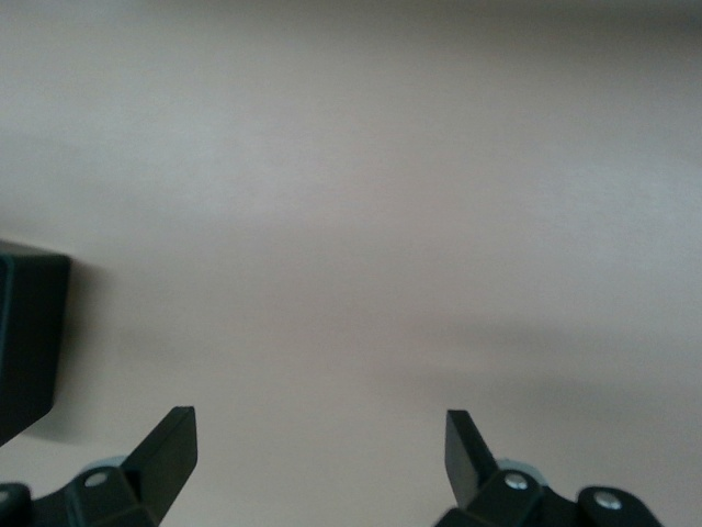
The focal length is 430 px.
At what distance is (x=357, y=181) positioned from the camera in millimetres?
523

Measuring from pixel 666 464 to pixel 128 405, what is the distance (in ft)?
2.284

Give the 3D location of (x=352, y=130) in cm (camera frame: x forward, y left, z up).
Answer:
(51.8, 0.1, 16.5)

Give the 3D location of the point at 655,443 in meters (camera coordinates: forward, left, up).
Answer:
(0.523, -0.375, -0.221)

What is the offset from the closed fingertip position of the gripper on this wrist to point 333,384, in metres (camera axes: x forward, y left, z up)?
(0.381, 0.015, -0.094)

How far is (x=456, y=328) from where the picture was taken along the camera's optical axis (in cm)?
52.9

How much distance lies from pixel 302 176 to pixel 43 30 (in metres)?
0.379

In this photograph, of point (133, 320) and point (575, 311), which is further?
point (133, 320)

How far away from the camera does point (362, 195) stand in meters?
0.524

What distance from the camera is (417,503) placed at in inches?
21.65

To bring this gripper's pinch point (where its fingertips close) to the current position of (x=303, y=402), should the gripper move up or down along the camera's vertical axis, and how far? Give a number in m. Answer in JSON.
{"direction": "down", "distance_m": 0.118}

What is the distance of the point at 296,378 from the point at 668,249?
48.2 cm

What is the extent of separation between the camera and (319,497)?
558 mm

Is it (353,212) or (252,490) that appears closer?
(353,212)

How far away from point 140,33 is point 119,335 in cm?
38.7

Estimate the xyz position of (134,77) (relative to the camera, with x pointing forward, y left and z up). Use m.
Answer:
(0.531, 0.277, 0.237)

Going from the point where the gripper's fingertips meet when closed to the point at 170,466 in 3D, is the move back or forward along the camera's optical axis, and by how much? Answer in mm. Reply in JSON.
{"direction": "back", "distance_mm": 36}

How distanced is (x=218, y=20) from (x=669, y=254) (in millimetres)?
617

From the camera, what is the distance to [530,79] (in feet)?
1.640

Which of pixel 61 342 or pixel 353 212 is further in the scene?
pixel 61 342

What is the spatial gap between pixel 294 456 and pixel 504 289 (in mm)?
346

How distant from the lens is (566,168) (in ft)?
1.657

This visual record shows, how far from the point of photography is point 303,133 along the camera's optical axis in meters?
0.523

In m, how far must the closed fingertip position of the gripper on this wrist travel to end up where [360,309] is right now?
0.372

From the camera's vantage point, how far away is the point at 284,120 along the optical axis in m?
0.523
